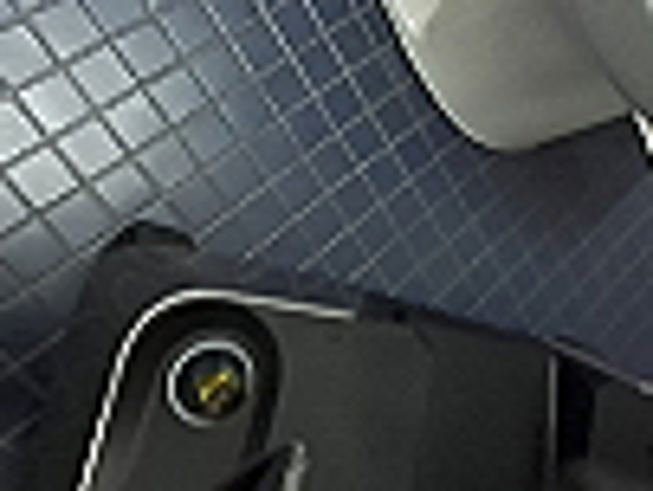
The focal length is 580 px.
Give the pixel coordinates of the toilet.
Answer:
(526, 41)

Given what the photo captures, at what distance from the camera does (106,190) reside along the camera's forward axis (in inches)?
22.97

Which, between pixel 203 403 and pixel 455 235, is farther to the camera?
pixel 455 235

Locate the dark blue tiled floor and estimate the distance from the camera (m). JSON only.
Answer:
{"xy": [42, 125], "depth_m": 0.563}

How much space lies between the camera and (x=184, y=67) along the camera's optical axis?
61.1cm

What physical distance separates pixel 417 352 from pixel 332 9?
416mm

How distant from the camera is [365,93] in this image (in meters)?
0.680

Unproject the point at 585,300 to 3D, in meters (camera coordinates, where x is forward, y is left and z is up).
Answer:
(0.857, -0.398, -0.085)

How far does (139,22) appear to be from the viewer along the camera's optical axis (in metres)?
0.595

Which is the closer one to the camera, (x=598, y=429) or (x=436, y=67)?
(x=598, y=429)

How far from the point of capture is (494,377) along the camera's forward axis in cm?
52.1

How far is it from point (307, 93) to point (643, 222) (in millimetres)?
610

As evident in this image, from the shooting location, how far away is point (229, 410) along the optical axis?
0.379 meters

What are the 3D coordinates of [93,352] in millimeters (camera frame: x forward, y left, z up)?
(399, 153, -71)

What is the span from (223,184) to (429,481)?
36.1 cm

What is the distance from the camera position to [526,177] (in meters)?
0.776

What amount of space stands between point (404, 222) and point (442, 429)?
0.942ft

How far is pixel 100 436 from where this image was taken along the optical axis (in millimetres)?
357
